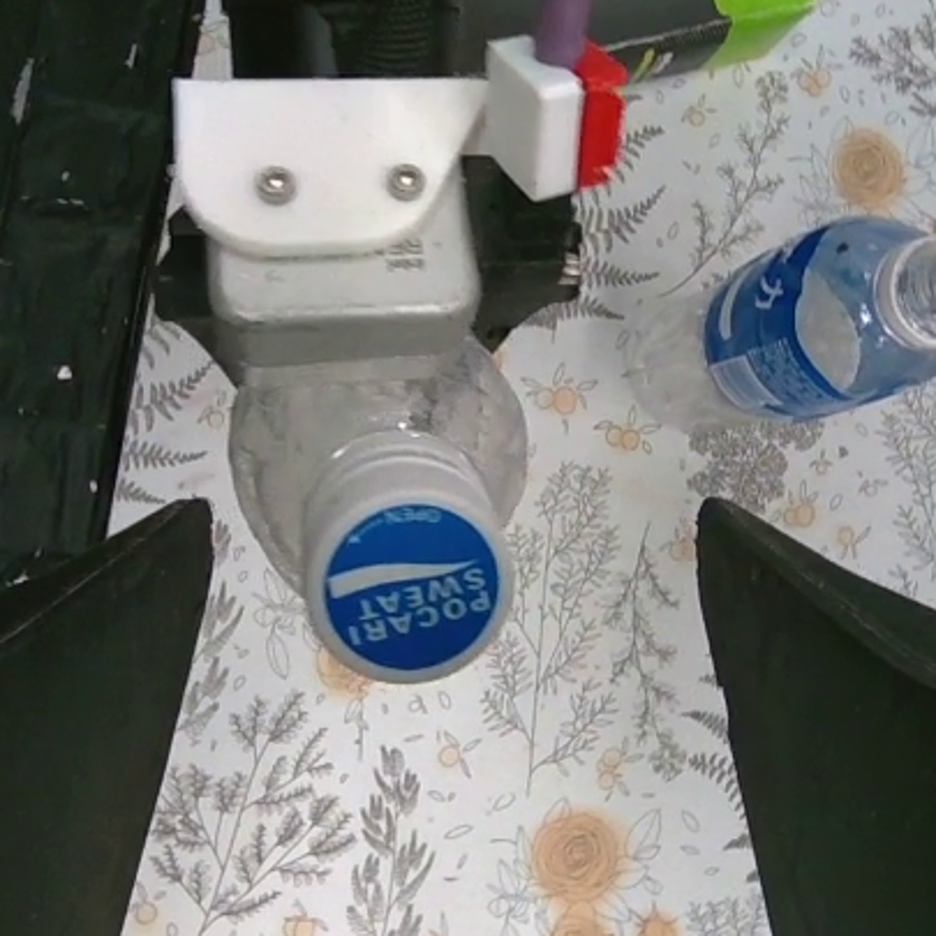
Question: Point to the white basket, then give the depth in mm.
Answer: I can't answer that: there isn't a white basket in the photo.

Question: What distance is the blue cap from the robot's fingertips?
Answer: 26 mm.

